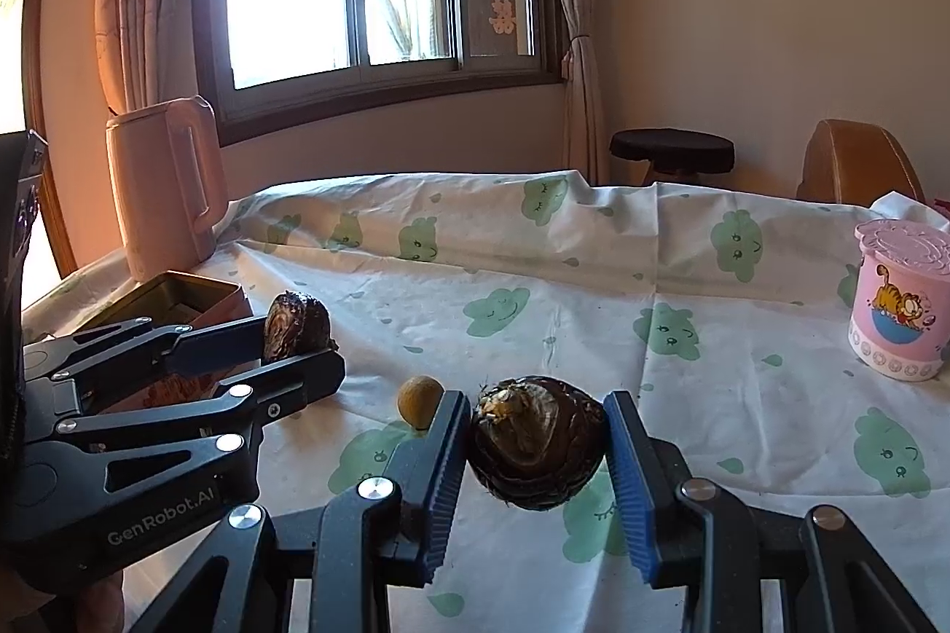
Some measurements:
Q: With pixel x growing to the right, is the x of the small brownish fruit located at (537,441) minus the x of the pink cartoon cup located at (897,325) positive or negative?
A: negative
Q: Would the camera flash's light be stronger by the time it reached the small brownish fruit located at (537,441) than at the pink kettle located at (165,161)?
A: yes
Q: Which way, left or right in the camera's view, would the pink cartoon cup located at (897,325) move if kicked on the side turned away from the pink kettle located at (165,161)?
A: left
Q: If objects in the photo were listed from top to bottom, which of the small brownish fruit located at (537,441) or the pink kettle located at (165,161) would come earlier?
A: the pink kettle
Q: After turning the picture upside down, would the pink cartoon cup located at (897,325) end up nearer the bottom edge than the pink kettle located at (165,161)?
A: no
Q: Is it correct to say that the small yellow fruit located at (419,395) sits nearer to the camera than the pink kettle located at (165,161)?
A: yes
